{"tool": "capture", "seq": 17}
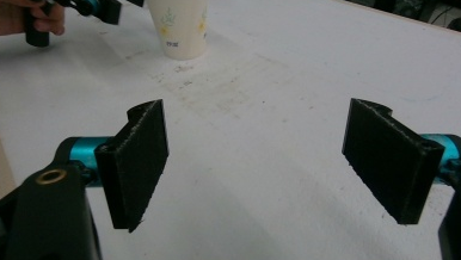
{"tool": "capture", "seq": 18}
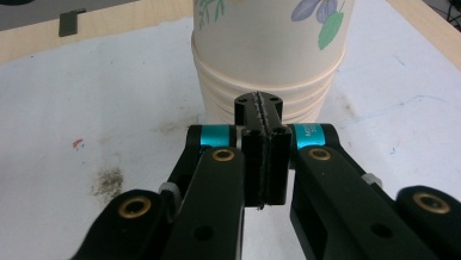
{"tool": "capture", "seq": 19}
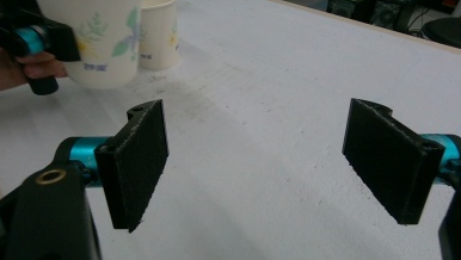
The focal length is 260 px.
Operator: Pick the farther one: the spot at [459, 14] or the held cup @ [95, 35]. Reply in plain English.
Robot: Given the spot at [459, 14] and the held cup @ [95, 35], the farther one from the lens is the spot at [459, 14].
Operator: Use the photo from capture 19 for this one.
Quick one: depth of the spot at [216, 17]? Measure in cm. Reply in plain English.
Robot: The estimated depth of the spot at [216, 17] from the camera is 47.1 centimeters.
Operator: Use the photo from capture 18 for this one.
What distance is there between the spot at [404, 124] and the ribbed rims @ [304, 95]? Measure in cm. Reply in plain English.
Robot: The vector from the spot at [404, 124] to the ribbed rims @ [304, 95] has a length of 15.1 centimeters.
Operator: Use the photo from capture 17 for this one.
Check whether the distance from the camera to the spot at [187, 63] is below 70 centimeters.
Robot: Yep
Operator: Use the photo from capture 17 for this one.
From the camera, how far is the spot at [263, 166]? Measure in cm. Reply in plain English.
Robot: The spot at [263, 166] has a depth from the camera of 19.3 centimeters.
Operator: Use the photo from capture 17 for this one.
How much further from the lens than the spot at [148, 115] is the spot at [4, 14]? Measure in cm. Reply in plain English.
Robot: Measured from the camera, the spot at [4, 14] sits behind the spot at [148, 115] by 18.8 centimeters.
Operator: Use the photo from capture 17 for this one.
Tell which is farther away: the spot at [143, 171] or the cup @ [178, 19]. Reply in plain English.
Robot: Between the spot at [143, 171] and the cup @ [178, 19], the greater distance from the camera belongs to the cup @ [178, 19].
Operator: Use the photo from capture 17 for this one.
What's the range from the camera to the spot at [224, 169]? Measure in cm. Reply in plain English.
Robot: The picture puts the spot at [224, 169] at a depth of 19.2 centimeters.
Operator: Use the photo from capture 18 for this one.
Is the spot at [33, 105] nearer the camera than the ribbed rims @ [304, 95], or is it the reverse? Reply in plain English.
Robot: Comparing how far the spot at [33, 105] and the ribbed rims @ [304, 95] are from the camera, the nearer is the ribbed rims @ [304, 95].
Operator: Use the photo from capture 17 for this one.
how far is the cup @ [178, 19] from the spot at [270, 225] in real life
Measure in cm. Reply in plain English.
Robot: In the real scene, the spot at [270, 225] and the cup @ [178, 19] are separated by 22.3 centimeters, point to point.
